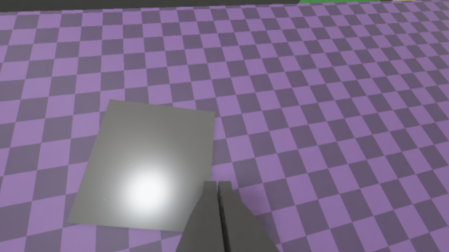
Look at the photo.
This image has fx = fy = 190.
to get to the tile, which way does the gripper go and how far on each axis
Reply in plain English. My fingers reach the tile once I move 52 mm to the left, 5 mm up and 18 mm forward.
Teleop check: in the wrist view, should I jog up or down to line up with pixel (412, 142), and how far? Reply in plain English. In the gripper's frame, pixel (412, 142) sits relative to its pointing line, up or down, at 2 mm up.
To center pixel (282, 193) on the gripper's axis, what sideways and vertical motion is required? Reply in plain English. The gripper is lined up with pixel (282, 193) once it moves 52 mm to the right and 19 mm down.
Figure out the distance from the fingertips to pixel (189, 177). Reply in plain English. The separation between the fingertips and pixel (189, 177) measures 25 mm.
Distance the end effector must still advance to come level with pixel (412, 142)? Reply in plain English. The fingertips would come level with pixel (412, 142) after a forward move of 57 mm.
In which direction and by how much should the end effector translate sideways to align with pixel (412, 142)? Reply in plain English. To be in line with pixel (412, 142), the fingertips should slide 190 mm to the right.
From where this photo was taken, how far away is pixel (282, 193)? Reply in plain English. Pixel (282, 193) lies at roughly 144 mm from the camera.
